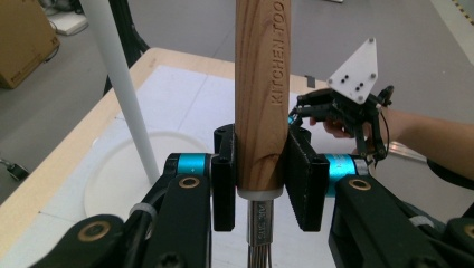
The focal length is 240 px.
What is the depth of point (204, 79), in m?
0.579
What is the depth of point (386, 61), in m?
1.876
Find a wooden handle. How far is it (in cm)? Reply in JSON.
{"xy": [262, 27], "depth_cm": 8.6}
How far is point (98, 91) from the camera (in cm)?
140.5
